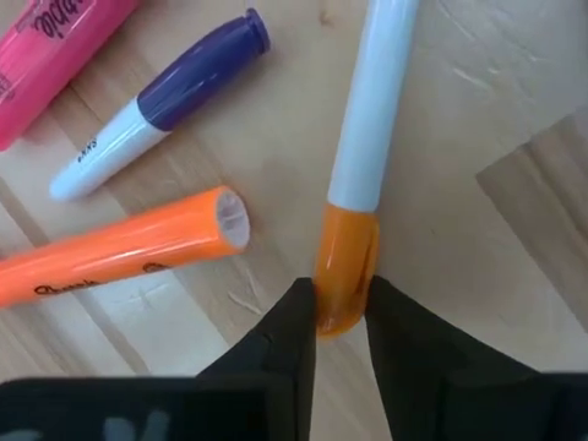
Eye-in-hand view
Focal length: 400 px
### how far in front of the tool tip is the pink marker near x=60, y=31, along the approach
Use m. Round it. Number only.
0.01

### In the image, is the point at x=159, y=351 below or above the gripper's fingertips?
below

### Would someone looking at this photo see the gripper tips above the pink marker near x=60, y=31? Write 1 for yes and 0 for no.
0

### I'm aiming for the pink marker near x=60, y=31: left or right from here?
left

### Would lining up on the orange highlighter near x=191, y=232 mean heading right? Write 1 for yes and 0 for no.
0

